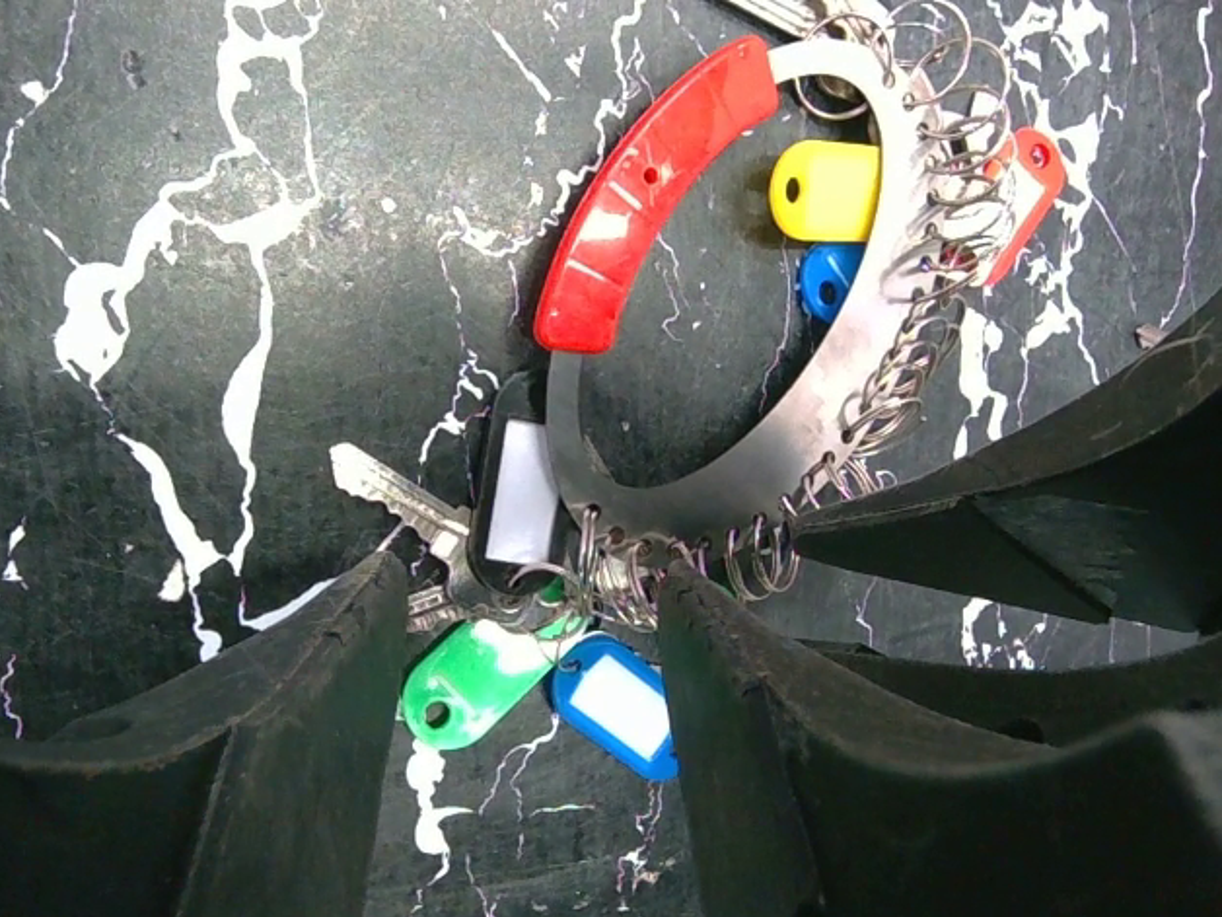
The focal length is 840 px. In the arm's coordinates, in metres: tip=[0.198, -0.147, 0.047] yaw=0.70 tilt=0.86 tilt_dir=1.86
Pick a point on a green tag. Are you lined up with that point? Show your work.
Green tag: pixel (485, 666)
Spot straight below the gripper: (473, 548)
Offset right in the image ≈ 0.003 m
Offset up in the image ≈ -0.026 m
Image right, in the arm's axes = (cos(yaw), sin(yaw)) = (cos(0.70), sin(0.70)) = (0.765, 0.644)
Image up, in the arm's axes = (-sin(yaw), cos(yaw)) = (-0.644, 0.765)
Move = offset right × image right + offset up × image up = 0.003 × (0.765, 0.644) + (-0.026) × (-0.644, 0.765) = (0.019, -0.018) m
Goal = tip + move = (0.198, -0.147) + (0.019, -0.018) = (0.217, -0.165) m
Length of the move = √(0.019² + (-0.018)²) = 0.026 m
Lined up (within 0.02 m)? 0.026 ≥ 0.02, so no
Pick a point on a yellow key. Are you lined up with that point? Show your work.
Yellow key: pixel (822, 185)
Spot straight below the gripper: (473, 548)
Offset right in the image ≈ 0.083 m
Offset up in the image ≈ 0.079 m
Image right, in the arm's axes = (cos(yaw), sin(yaw)) = (cos(0.70), sin(0.70)) = (0.765, 0.644)
Image up, in the arm's axes = (-sin(yaw), cos(yaw)) = (-0.644, 0.765)
Move = offset right × image right + offset up × image up = 0.083 × (0.765, 0.644) + 0.079 × (-0.644, 0.765) = (0.013, 0.114) m
Goal = tip + move = (0.198, -0.147) + (0.013, 0.114) = (0.211, -0.033) m
Length of the move = √(0.013² + 0.114²) = 0.115 m
Lined up (within 0.02 m)? 0.115 ≥ 0.02, so no
